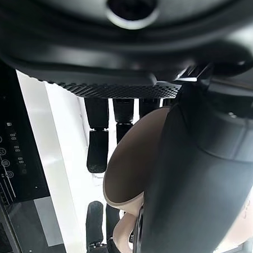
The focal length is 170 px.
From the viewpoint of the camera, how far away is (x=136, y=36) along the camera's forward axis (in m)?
0.047

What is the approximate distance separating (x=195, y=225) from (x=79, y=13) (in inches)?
3.30

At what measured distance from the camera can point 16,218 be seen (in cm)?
38.4

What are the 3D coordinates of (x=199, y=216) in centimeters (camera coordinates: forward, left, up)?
(6.6, -2.9, -3.7)

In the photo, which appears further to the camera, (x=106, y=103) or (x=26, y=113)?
(x=26, y=113)

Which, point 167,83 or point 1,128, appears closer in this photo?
point 167,83

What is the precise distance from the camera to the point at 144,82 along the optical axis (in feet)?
0.204

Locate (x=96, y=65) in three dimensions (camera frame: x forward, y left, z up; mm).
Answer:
(56, 10, 19)

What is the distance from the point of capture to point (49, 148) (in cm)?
33.3

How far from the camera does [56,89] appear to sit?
31.8 cm

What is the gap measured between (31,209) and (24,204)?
1.9 cm

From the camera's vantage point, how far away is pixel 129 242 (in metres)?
0.111

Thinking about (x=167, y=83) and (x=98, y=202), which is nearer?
(x=167, y=83)

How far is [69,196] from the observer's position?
13.92 inches

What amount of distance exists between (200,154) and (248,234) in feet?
0.270

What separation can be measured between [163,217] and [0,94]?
0.365 metres

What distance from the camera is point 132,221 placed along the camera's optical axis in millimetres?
111
